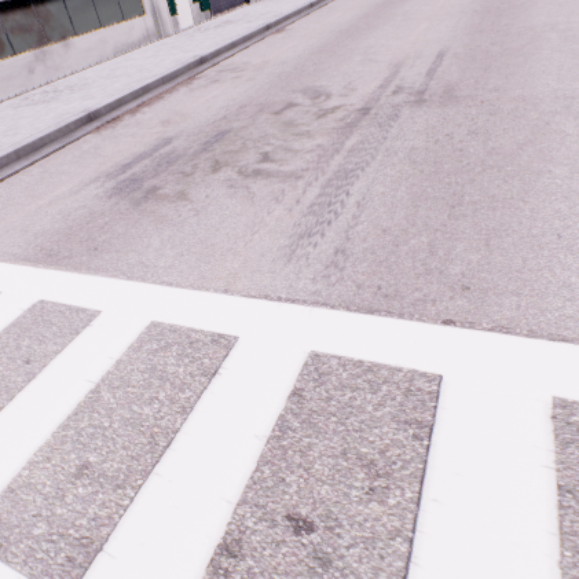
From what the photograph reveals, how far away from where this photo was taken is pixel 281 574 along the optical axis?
1.97 m

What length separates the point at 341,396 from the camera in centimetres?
275

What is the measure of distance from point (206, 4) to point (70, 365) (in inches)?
1000

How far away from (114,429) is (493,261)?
3.09 m

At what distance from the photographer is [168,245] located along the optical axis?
15.1 ft

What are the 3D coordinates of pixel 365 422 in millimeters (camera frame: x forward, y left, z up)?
(2577, -424, -775)

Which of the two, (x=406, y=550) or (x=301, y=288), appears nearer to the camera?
(x=406, y=550)

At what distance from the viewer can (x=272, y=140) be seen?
681 centimetres

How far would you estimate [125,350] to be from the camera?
10.9 feet

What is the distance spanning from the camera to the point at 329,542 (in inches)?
81.3

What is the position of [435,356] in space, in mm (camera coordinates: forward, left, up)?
(2928, -919, -439)

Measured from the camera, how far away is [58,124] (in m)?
8.85

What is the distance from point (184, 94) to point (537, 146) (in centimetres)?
810

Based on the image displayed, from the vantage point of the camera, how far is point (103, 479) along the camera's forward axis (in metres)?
2.44

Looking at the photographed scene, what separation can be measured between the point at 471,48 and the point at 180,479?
399 inches

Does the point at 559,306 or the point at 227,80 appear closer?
the point at 559,306

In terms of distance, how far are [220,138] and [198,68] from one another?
22.5ft

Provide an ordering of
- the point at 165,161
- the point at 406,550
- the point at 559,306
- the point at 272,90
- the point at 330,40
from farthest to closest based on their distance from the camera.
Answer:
the point at 330,40 → the point at 272,90 → the point at 165,161 → the point at 559,306 → the point at 406,550

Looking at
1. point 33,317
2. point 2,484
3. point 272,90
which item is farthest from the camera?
point 272,90

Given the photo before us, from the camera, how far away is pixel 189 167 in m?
6.45

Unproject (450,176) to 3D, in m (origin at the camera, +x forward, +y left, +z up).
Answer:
(4.97, -1.70, 1.20)

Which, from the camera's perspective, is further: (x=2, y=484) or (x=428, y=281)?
(x=428, y=281)

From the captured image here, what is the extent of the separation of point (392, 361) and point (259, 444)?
3.39 feet
